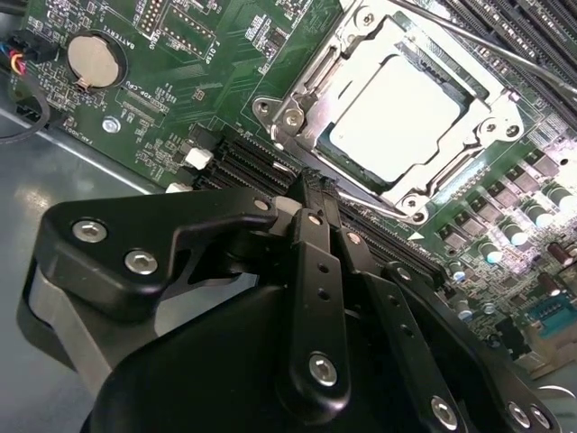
Q1. Looking at this photo, what's the depth of the motherboard near (162, 98) (inches)? Round it.
A1. 6 in

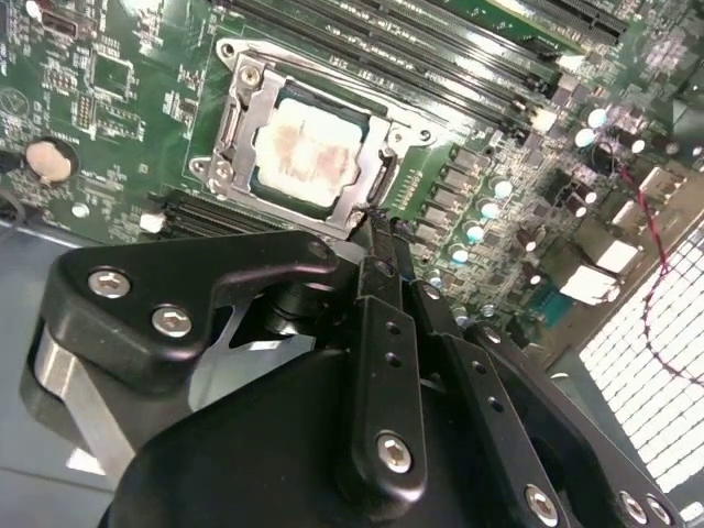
Q2. Looking at this photo, what's the depth of the thin metal lever near (382, 176) (inches)? Round it.
A2. 8 in

